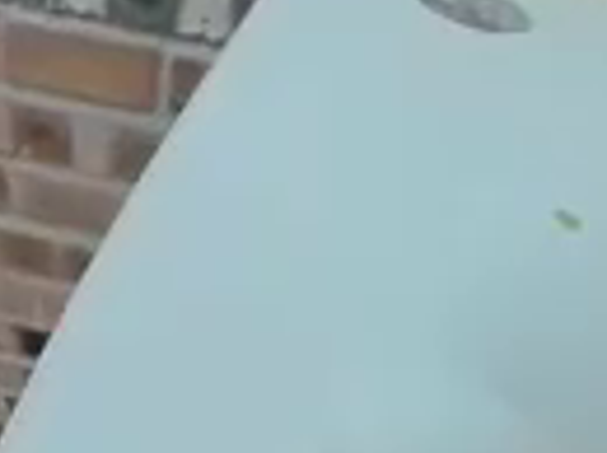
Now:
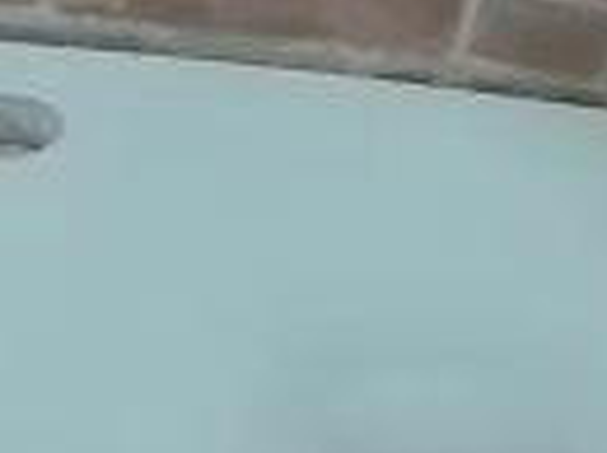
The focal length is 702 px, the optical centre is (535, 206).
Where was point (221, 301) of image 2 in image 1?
out of view
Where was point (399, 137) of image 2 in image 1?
out of view
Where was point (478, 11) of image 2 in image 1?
out of view
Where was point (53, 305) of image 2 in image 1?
[559, 146]
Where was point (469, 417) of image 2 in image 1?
out of view
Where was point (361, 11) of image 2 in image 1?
out of view
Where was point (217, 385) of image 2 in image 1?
out of view
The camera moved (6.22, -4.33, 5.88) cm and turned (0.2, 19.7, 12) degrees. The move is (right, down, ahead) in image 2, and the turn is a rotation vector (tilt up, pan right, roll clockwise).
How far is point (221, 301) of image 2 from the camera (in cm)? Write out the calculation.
Same point in image 1: out of view, so can't triangulate
Estimated depth ≈ 21.8 cm
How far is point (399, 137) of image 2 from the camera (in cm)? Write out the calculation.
Same point in image 1: out of view, so can't triangulate
Estimated depth ≈ 36.7 cm
